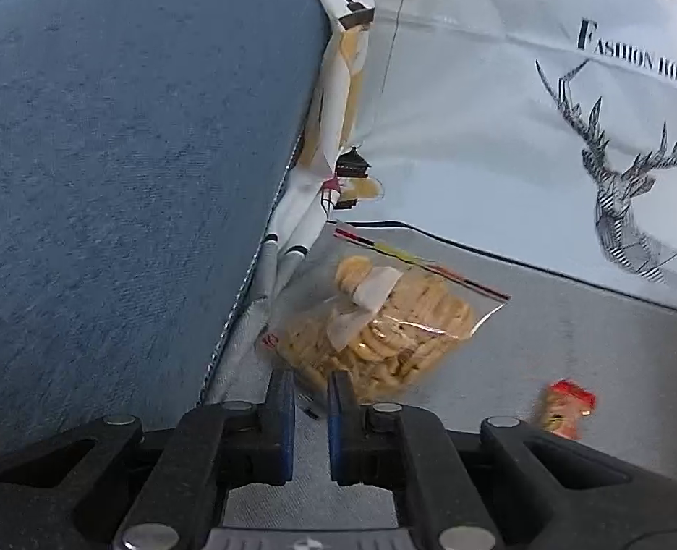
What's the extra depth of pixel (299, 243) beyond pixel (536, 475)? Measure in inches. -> 10 inches
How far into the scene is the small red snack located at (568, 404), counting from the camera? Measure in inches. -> 10 inches
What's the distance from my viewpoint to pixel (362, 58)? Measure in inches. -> 14 inches
